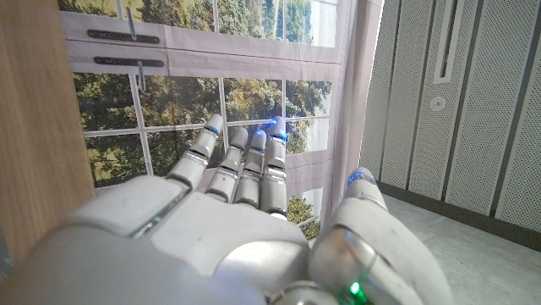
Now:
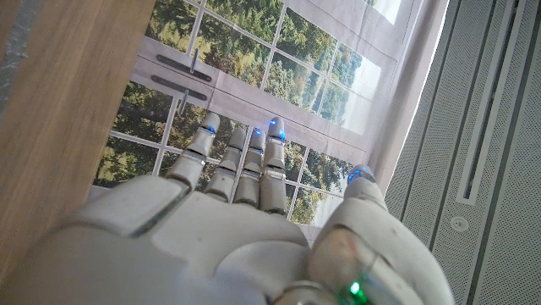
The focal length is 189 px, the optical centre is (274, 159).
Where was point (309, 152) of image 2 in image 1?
[286, 84]
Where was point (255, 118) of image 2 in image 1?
[221, 67]
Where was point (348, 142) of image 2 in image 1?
[322, 60]
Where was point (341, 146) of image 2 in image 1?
[315, 67]
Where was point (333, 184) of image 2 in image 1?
[316, 107]
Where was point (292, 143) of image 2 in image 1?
[266, 81]
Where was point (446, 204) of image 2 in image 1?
[426, 87]
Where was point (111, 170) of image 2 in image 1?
[105, 169]
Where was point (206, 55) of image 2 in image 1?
[141, 11]
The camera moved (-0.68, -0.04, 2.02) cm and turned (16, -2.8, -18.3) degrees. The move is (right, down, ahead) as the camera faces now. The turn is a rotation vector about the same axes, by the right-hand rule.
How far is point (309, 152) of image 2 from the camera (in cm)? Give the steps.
Same point in image 1: (286, 84)
Lens distortion: small, but non-square pixels can throw off triangulation
Depth ≈ 60.9 cm
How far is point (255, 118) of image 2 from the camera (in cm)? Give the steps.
Same point in image 1: (221, 67)
Lens distortion: small, but non-square pixels can throw off triangulation
Depth ≈ 53.6 cm
